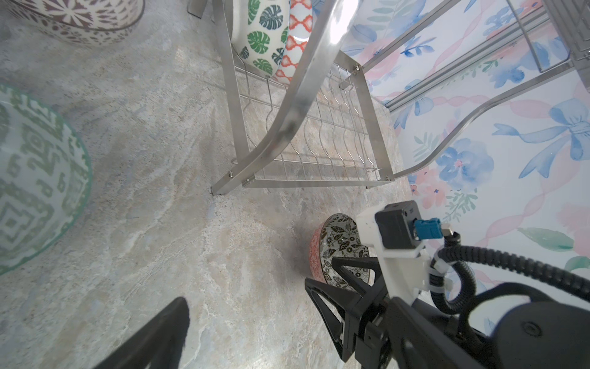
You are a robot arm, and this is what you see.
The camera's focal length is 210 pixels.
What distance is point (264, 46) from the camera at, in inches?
Approx. 9.9in
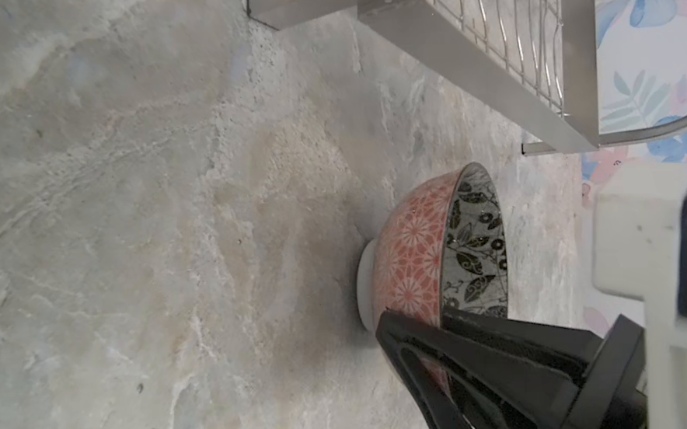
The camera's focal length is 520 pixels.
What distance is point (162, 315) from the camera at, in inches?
Approx. 7.0in
